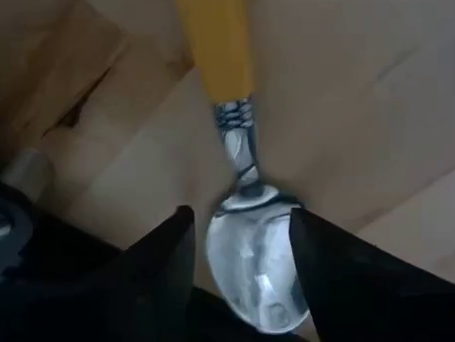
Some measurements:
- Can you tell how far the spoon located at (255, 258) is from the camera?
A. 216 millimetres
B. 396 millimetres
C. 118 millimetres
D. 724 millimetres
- C
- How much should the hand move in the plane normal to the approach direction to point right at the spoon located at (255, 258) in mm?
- right 4 millimetres; down 17 millimetres
